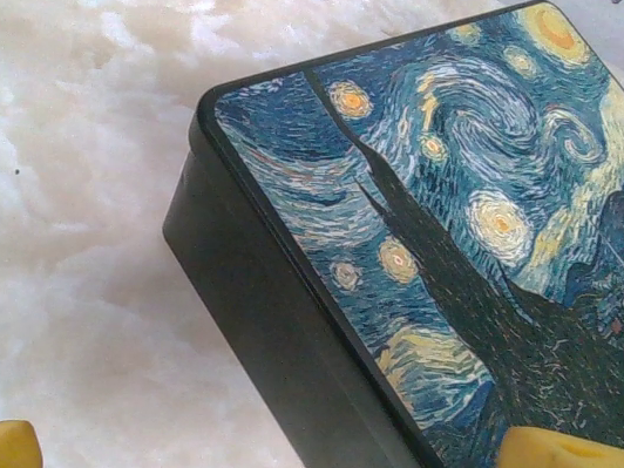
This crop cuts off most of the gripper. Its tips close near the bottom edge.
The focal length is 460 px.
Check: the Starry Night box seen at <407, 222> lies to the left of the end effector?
Nope.

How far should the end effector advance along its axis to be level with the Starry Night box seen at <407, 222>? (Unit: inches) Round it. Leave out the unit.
3

